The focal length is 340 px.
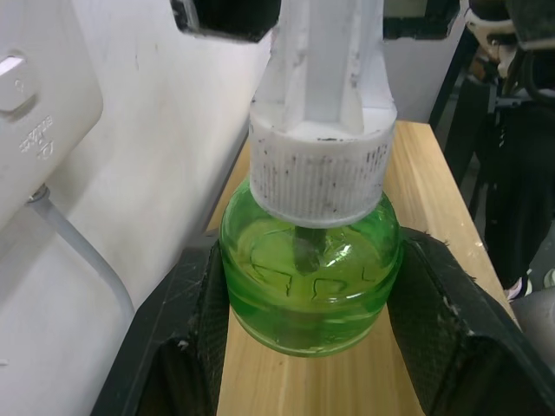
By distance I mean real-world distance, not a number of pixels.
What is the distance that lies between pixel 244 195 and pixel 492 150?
3.214 ft

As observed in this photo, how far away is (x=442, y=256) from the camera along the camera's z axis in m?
0.071

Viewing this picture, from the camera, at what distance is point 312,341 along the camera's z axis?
7.8cm

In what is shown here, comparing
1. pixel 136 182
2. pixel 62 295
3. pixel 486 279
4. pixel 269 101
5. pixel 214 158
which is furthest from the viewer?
pixel 214 158

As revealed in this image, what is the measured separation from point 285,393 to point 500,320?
231mm

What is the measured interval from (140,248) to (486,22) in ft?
0.920

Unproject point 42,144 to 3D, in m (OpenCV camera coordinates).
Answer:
(-0.082, -0.021, 0.122)

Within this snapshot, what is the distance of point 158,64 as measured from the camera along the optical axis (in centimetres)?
25.2

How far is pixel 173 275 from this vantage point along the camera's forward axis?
0.225 ft

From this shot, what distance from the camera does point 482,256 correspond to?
0.339 m

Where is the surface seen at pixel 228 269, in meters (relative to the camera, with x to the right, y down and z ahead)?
(-0.010, 0.015, 0.076)

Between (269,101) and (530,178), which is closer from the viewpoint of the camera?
(269,101)

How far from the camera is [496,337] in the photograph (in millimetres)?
56

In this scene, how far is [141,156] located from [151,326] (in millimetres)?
209

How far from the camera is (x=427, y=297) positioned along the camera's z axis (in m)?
0.067

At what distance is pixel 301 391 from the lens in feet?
0.835

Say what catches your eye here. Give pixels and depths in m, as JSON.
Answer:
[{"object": "bottle", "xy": [308, 274], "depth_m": 0.069}]

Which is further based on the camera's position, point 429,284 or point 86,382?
point 86,382
